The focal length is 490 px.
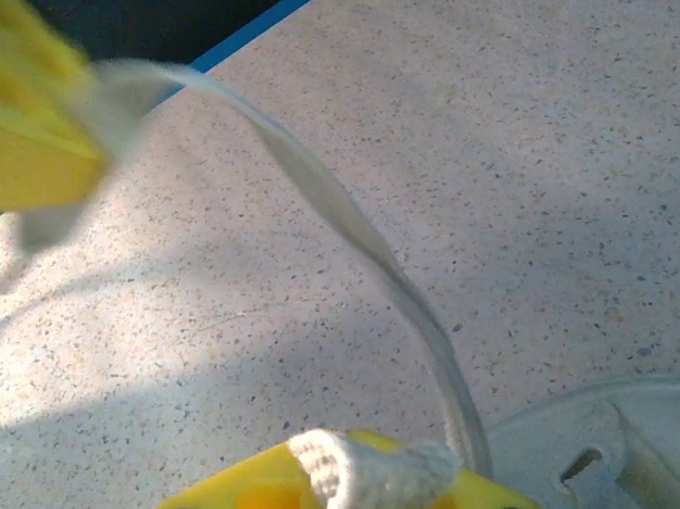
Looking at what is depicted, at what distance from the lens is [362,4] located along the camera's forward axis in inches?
18.85

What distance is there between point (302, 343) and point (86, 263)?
8.83 inches

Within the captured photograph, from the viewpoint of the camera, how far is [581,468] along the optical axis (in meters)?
0.16

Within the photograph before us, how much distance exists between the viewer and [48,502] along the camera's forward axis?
28.4 cm

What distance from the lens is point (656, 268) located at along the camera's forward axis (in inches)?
9.50

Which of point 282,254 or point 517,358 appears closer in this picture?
point 517,358

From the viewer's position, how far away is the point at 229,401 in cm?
28.2

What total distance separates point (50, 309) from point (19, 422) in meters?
0.09

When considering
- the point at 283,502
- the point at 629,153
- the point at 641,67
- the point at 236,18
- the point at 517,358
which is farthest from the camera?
the point at 236,18

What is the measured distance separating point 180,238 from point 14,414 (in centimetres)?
16.8

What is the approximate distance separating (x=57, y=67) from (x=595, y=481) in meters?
0.20

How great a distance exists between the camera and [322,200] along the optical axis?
1.157ft

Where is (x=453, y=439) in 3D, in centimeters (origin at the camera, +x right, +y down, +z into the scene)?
(5.3, 8.7, 22.9)

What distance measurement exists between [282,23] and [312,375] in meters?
0.39

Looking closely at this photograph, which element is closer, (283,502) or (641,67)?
(283,502)

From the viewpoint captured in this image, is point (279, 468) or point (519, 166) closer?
point (279, 468)

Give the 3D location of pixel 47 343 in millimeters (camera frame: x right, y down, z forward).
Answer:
(-220, 67, 363)

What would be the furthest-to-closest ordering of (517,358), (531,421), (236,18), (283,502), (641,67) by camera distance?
(236,18)
(641,67)
(517,358)
(531,421)
(283,502)

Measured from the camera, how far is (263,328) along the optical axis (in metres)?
0.30

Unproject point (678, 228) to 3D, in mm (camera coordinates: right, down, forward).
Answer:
(172, -13, 249)

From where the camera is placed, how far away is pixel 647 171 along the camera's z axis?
273mm

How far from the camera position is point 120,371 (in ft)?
1.06

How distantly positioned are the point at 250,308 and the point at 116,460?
120 mm
